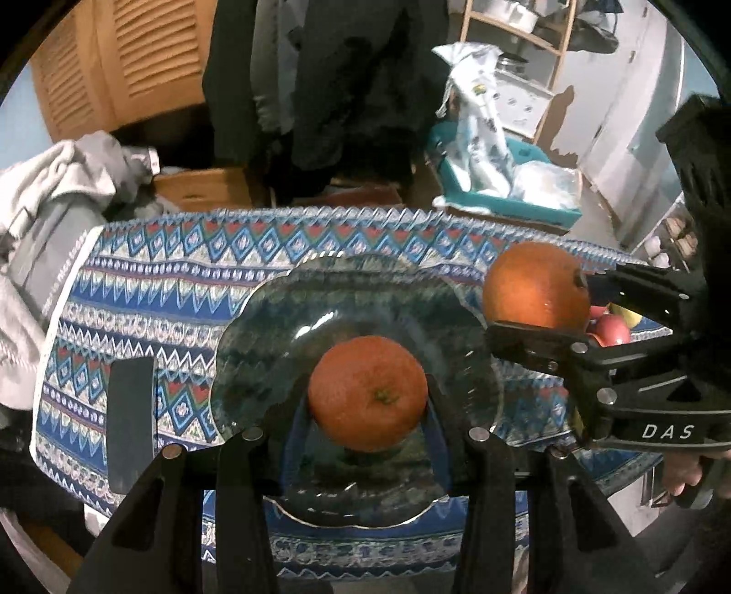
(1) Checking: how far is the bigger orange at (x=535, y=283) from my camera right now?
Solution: 110 millimetres
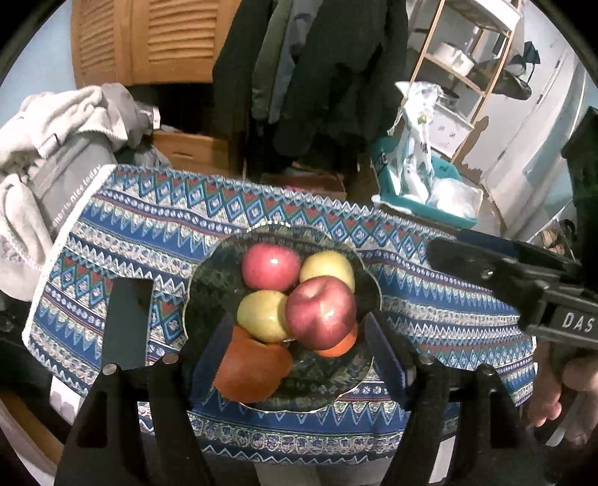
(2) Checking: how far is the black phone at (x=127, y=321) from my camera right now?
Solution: 235 millimetres
